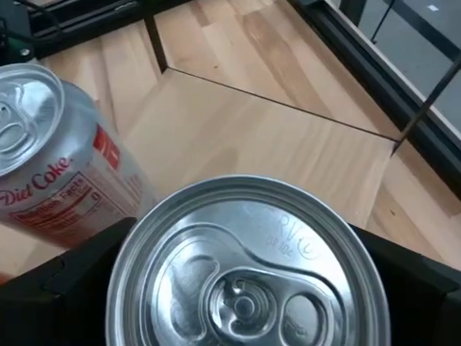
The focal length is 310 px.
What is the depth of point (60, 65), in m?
0.375
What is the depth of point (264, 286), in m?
0.064
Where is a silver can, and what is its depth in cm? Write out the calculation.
Location: (246, 267)
Edge pixels: (116, 260), (373, 260)
Size in the image = 373 - 116 = 257 px
Actual size: about 5.7 cm
Distance from the camera = focal length * actual size / size in the image = 310 * 5.7 / 257 = 6.9 cm
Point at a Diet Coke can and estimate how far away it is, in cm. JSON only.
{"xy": [21, 159], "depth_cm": 10.5}
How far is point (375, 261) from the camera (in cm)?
7.7
